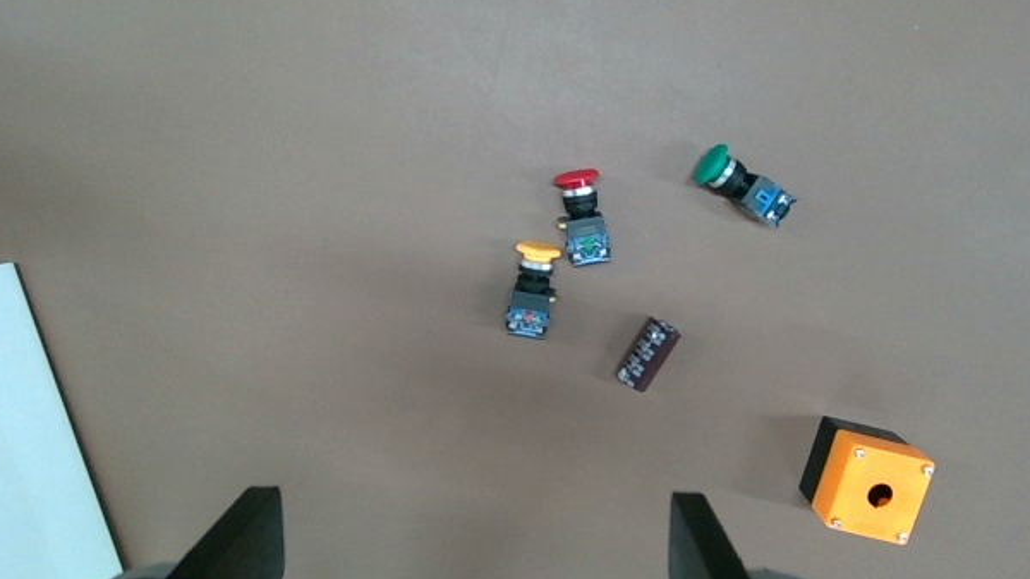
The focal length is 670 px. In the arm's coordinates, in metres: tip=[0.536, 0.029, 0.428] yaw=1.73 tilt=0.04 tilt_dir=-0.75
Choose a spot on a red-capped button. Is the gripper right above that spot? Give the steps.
Red-capped button: at (574, 179)
Going straight down, the gripper lands at: (522, 271)
Offset right in the picture ≈ 0.044 m
Offset up in the picture ≈ 0.077 m
Picture right, in the arm's axes = (cos(yaw), sin(yaw)) = (cos(1.73), sin(1.73)) = (-0.159, 0.987)
Picture up, in the arm's axes = (-sin(yaw), cos(yaw)) = (-0.987, -0.159)
Move = offset right × picture right + offset up × picture up = 0.044 × (-0.159, 0.987) + 0.077 × (-0.987, -0.159) = (-0.083, 0.031) m
Goal = tip + move = (0.536, 0.029) + (-0.083, 0.031) = (0.453, 0.060) m
Distance to move = √((-0.083)² + 0.031²) = 0.089 m
Lined up (within 0.02 m)? 0.089 ≥ 0.02, so no
